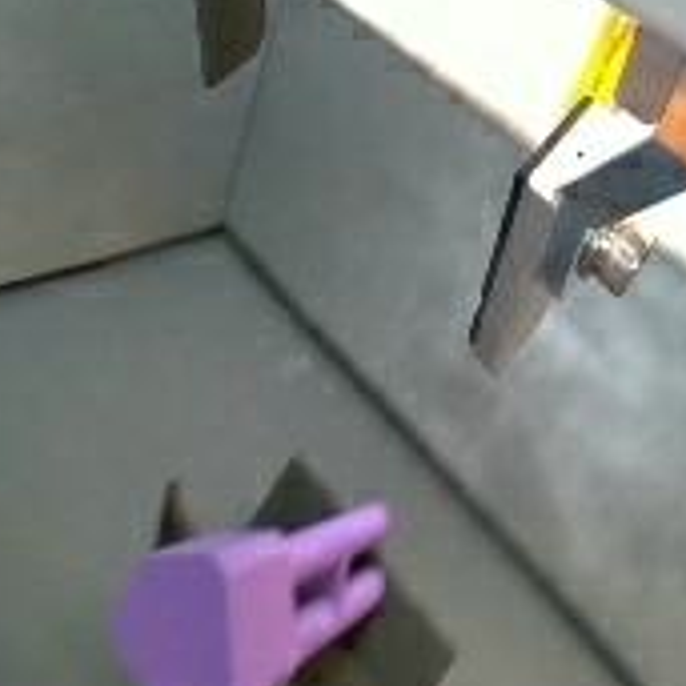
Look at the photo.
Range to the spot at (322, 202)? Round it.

Roughly 54 cm from the viewpoint.

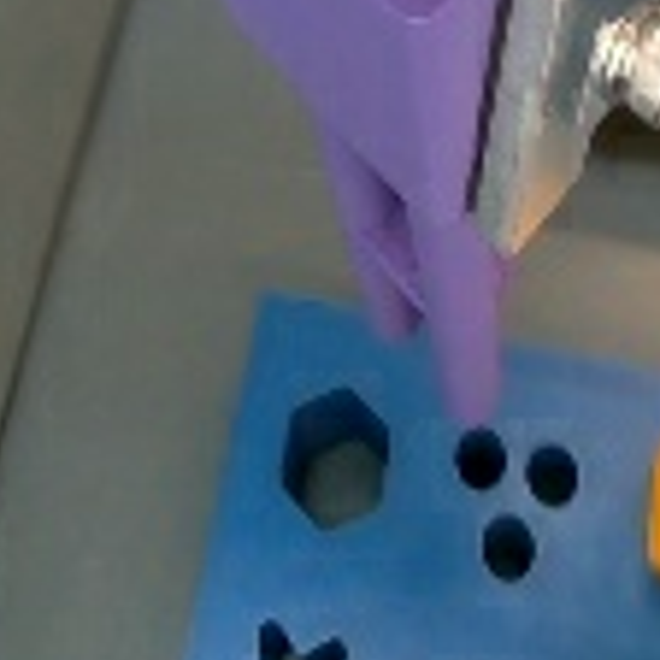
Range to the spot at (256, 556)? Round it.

Roughly 35 cm from the viewpoint.

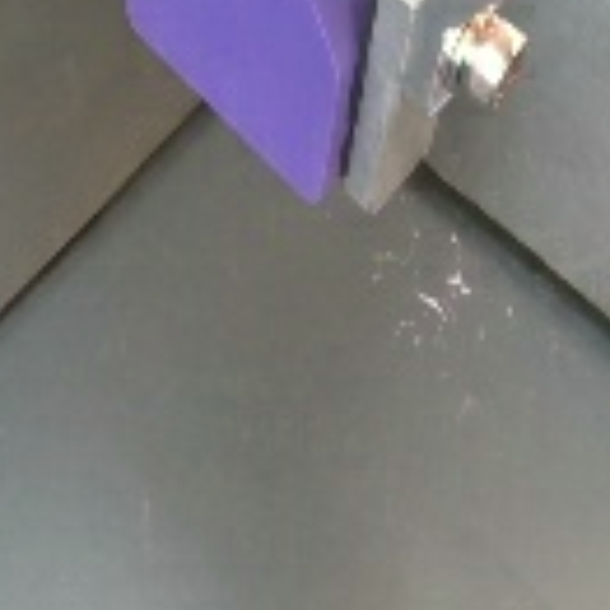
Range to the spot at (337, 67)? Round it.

Roughly 12 cm from the viewpoint.

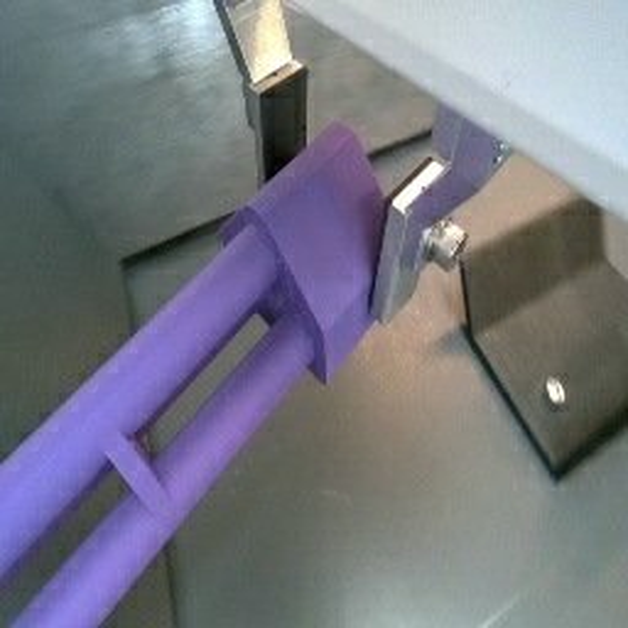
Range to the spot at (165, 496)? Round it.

Roughly 11 cm from the viewpoint.

